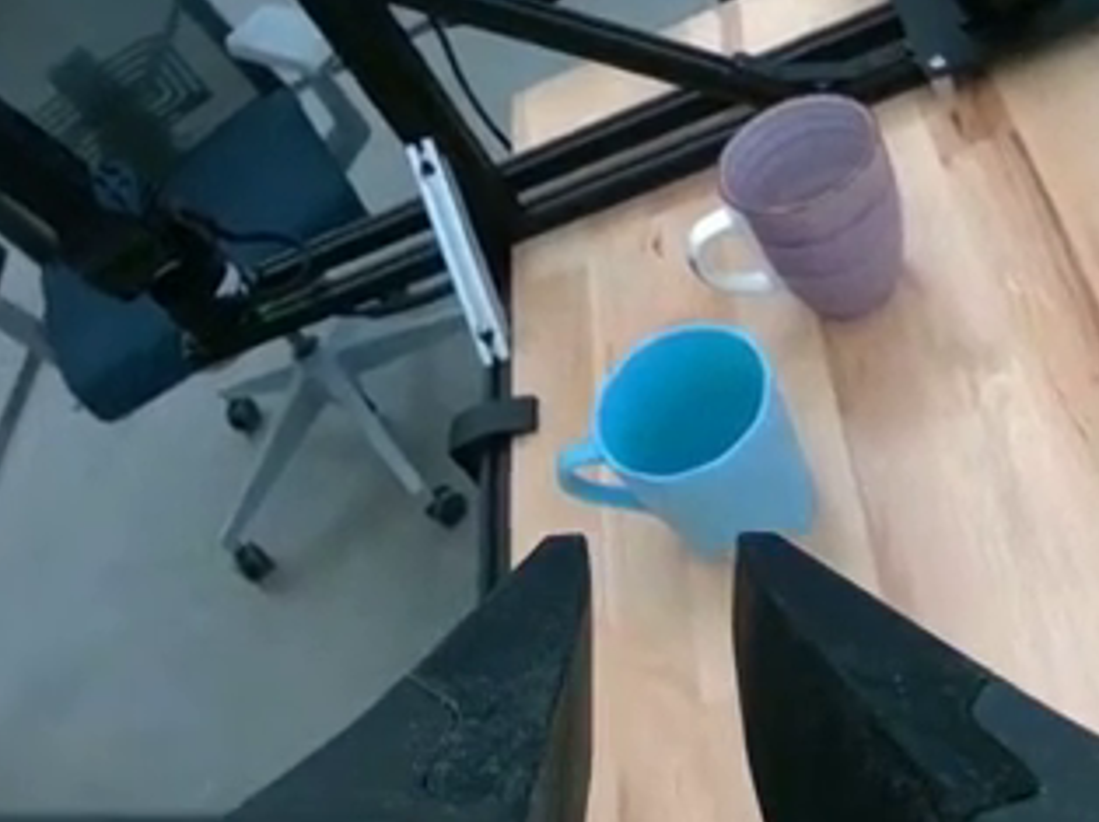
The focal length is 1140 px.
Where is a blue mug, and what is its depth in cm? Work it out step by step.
Location: (701, 421)
Endpoints: (641, 347), (710, 553)
Apparent span = √((710 − 641)² + (553 − 347)²) = 217 px
Actual span ≈ 10.5 cm
Distance from the camera = focal length × actual span ÷ apparent span = 1140 × 10.5 ÷ 217 = 55.2 cm
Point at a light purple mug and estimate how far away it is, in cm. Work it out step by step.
Location: (810, 194)
Endpoints: (785, 288), (835, 95)
Apparent span = √((835 − 785)² + (288 − 95)²) = 199 px
Actual span ≈ 10.3 cm
Distance from the camera = focal length × actual span ÷ apparent span = 1140 × 10.3 ÷ 199 = 59.0 cm
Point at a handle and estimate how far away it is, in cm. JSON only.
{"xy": [733, 281], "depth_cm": 62.9}
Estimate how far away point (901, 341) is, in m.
0.612
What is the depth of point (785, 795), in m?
0.092
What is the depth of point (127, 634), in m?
2.024
